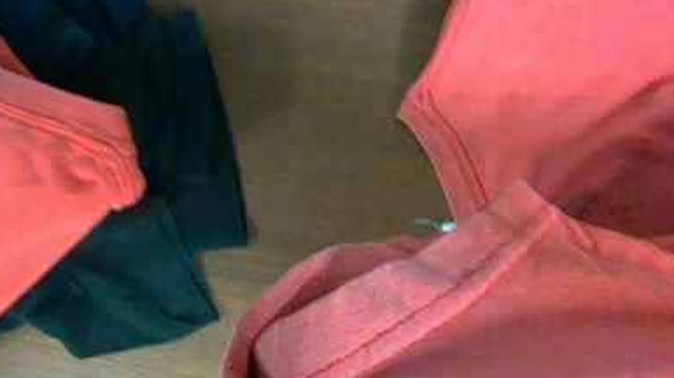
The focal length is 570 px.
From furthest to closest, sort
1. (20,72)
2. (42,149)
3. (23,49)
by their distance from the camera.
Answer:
(23,49) → (20,72) → (42,149)

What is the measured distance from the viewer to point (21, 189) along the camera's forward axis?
10.37 inches

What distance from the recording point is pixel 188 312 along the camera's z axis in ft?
1.146

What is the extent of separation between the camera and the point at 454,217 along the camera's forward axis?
13.85 inches

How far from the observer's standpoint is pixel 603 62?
1.166 ft

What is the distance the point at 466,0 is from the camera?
35.0cm

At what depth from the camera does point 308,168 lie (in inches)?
14.42

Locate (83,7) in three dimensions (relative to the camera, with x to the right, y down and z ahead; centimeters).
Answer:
(-16.5, -11.8, 35.8)

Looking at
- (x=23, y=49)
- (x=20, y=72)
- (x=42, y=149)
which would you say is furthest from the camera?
(x=23, y=49)

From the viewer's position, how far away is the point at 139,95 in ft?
1.166

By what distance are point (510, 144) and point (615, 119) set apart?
6.1cm

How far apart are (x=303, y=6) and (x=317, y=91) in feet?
0.195

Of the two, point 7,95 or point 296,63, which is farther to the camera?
point 296,63

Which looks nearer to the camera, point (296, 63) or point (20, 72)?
point (20, 72)

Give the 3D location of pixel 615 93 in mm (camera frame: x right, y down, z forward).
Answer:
(160, -55, 356)

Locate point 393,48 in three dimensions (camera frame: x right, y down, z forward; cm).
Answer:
(3.4, -9.0, 37.8)

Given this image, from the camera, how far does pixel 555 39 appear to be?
1.162ft

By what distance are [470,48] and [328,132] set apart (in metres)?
0.097

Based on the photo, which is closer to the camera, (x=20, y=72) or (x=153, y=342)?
(x=20, y=72)

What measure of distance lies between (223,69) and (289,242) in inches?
4.87

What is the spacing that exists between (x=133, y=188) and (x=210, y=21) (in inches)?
6.00

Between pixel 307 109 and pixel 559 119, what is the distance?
150 millimetres

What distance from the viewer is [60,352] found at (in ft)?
1.141
